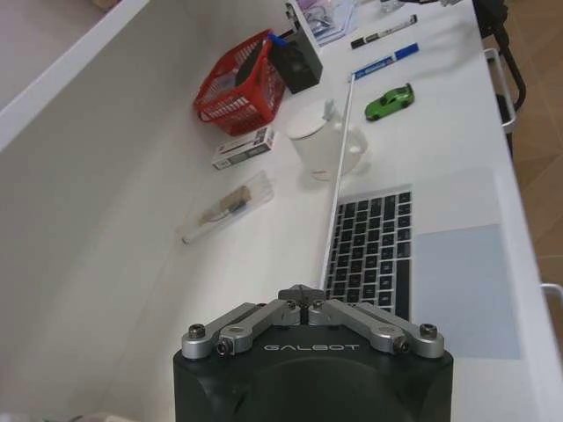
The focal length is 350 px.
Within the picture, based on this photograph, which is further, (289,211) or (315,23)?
(315,23)

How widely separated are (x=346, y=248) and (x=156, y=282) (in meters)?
0.375

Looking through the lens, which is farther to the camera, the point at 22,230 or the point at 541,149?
the point at 541,149

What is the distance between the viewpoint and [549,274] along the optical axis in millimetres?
994

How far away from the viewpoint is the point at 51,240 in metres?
0.504

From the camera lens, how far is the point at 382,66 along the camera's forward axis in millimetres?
662

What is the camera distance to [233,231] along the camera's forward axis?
0.604 metres

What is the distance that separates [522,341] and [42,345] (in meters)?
0.562

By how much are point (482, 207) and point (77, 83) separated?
63.2 cm

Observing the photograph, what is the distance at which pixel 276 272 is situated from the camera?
492 mm

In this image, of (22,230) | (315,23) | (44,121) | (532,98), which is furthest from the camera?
(532,98)

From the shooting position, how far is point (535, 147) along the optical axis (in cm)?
126.1

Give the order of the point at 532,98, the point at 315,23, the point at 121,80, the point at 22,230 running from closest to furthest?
the point at 22,230
the point at 121,80
the point at 315,23
the point at 532,98

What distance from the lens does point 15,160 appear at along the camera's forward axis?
0.482 metres

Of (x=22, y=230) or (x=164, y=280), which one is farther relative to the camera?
(x=164, y=280)

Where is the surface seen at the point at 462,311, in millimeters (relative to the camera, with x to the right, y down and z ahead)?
(170, 91, 324)

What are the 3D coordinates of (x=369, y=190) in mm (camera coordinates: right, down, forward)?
(124, -35, 487)

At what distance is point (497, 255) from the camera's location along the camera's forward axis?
338mm

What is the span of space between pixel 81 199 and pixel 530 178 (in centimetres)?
135.9

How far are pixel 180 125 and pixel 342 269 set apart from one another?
517mm

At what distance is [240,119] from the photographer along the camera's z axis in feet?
2.530

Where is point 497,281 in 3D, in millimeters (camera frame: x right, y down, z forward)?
(203, 63, 323)

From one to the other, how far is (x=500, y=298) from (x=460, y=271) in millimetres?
44
